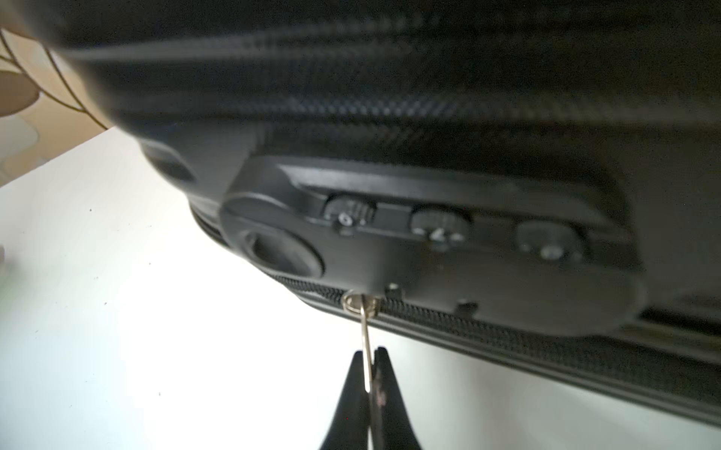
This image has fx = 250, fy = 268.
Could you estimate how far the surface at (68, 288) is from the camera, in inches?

It's 9.8 inches away.

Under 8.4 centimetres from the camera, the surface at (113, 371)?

no

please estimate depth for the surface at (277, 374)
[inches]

Its depth is about 7.0 inches.

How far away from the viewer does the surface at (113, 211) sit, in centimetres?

30.7 centimetres.

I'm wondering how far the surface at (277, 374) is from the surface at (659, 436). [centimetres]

Close to 22.4 centimetres.

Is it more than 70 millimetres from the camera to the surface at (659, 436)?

yes

